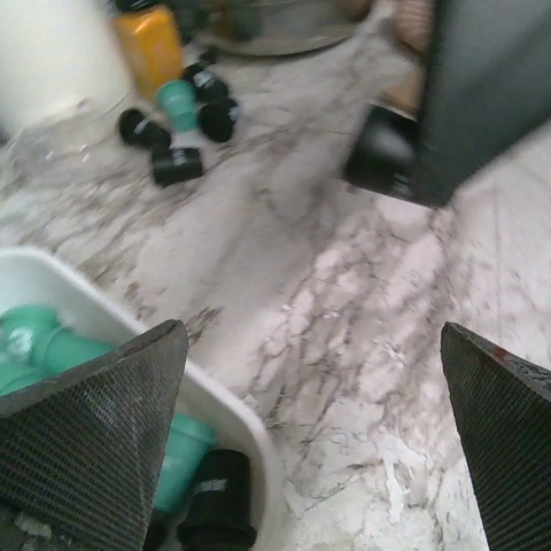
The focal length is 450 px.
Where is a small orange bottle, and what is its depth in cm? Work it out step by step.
Location: (145, 23)
Edge pixels: (124, 52), (178, 38)
Apparent size = √((178 − 124)² + (52 − 38)²) = 56 px
Real size ≈ 5.2 cm
Depth = focal length × real size / apparent size = 450 × 5.2 / 56 = 41.8 cm
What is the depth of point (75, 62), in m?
0.377
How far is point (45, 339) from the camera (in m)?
0.260
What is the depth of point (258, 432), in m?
0.187
